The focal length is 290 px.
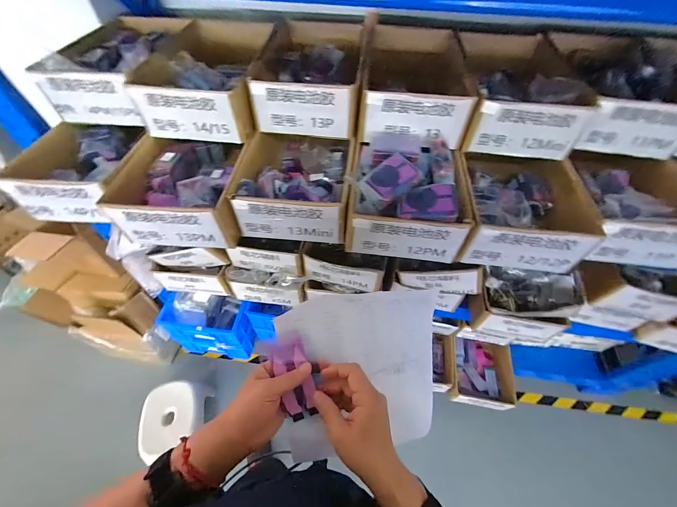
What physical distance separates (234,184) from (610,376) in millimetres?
1733

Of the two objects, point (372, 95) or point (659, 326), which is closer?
point (372, 95)

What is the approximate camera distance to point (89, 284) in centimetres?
124.8

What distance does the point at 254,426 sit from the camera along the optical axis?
0.32 metres

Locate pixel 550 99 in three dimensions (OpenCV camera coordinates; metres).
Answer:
(0.390, -0.284, 0.542)

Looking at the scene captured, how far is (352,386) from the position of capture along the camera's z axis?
1.104ft

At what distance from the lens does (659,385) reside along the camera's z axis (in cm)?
117.8

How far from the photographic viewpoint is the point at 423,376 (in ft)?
1.44

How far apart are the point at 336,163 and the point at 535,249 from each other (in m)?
0.44

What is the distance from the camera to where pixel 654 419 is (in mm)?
1340

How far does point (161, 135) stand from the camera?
2.123ft

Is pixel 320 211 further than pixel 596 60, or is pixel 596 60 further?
pixel 596 60

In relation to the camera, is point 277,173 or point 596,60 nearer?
point 277,173

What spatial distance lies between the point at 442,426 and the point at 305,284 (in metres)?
1.14

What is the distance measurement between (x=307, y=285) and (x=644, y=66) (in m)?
0.95

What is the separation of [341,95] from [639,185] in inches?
26.92

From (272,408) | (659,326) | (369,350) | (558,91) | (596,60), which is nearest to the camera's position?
(272,408)

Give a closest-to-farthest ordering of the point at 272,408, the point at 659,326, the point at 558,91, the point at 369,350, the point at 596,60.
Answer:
the point at 272,408
the point at 369,350
the point at 558,91
the point at 596,60
the point at 659,326

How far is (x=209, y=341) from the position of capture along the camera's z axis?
114.5 cm

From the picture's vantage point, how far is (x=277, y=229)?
593 millimetres

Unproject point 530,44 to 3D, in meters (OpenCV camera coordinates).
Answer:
(0.485, -0.530, 0.746)

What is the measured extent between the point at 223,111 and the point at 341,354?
51.8cm

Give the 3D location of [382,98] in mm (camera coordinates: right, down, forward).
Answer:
(84, -299, 569)
